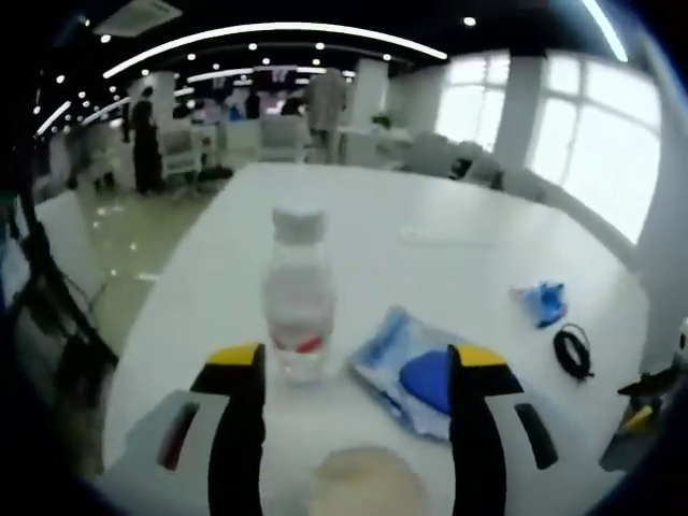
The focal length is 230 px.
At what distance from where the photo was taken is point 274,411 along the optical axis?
0.541ft

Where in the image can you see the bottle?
[298, 292]

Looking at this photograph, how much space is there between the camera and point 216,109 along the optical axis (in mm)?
2312

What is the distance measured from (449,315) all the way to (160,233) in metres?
2.454

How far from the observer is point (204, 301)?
10.00 inches

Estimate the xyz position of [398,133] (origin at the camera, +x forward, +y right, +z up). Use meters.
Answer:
(3.071, 0.677, 1.779)

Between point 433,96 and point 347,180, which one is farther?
point 433,96

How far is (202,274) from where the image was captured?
0.292m

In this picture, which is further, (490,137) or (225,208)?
(490,137)

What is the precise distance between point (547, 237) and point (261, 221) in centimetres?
102.5

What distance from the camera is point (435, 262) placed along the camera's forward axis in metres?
0.409

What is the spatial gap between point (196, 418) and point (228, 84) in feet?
11.714

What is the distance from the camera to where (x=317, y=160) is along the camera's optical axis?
2509 mm

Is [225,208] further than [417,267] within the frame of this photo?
Yes

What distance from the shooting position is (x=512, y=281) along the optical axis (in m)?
0.393

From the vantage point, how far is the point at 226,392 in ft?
0.207

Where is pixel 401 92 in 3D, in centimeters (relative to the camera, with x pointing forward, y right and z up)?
(451.9, 117.9, 388.9)

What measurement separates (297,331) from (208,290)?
0.208 metres
